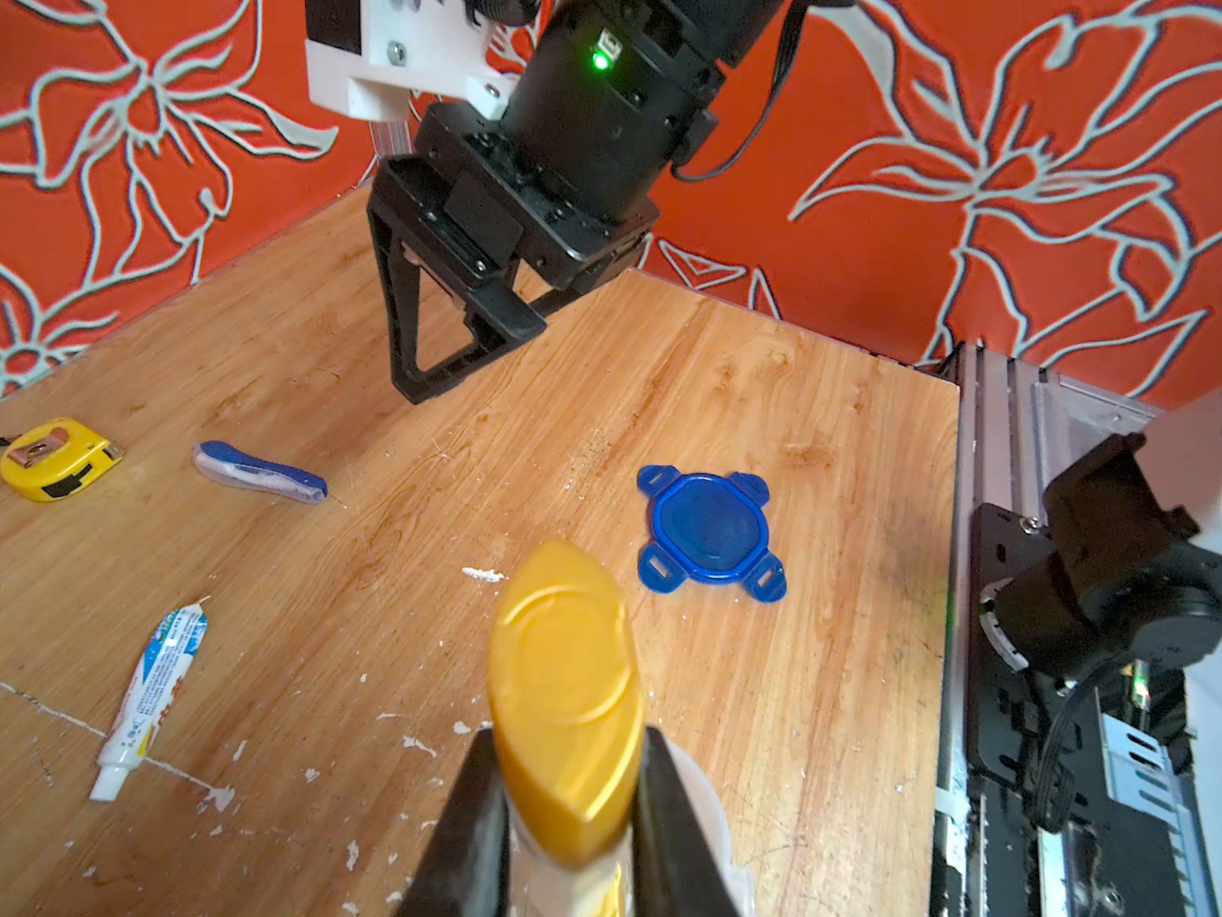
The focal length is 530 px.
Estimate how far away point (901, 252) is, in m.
0.536
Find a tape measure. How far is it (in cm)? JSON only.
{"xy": [55, 460], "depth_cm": 36.7}
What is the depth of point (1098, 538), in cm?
27.6
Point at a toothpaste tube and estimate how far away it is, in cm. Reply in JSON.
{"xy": [160, 673], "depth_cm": 29.6}
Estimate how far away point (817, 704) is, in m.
0.323
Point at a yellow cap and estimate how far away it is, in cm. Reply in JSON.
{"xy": [563, 673], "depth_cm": 8.4}
